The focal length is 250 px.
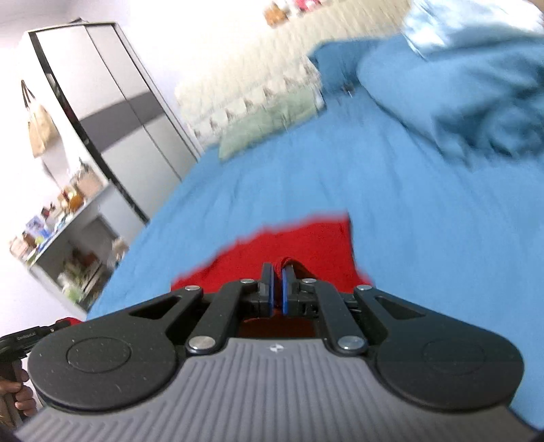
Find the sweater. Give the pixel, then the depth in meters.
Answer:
(306,245), 0.464 meters

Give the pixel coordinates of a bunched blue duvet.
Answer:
(476, 85)

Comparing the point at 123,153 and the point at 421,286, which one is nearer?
the point at 421,286

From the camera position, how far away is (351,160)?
637 mm

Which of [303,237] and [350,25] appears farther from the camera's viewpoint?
[350,25]

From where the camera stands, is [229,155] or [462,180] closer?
[462,180]

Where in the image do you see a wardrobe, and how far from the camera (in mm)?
[112,102], 1356 mm

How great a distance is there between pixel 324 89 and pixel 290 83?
230 millimetres

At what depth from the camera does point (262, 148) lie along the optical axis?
45.38 inches

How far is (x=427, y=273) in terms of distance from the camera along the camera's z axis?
0.949 feet

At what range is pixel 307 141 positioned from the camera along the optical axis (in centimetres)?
92.5

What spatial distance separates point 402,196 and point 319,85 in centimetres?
112.4

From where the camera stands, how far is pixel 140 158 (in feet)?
4.849

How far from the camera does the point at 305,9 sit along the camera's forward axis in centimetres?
115.0

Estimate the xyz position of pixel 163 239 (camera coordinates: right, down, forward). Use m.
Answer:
(-0.426, 0.077, 0.903)

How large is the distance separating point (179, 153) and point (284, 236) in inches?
62.28

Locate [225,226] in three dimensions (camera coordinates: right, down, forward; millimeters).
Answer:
(-144, 21, 725)

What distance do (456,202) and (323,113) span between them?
92.4 centimetres

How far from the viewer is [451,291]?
249mm

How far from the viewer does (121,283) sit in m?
0.787
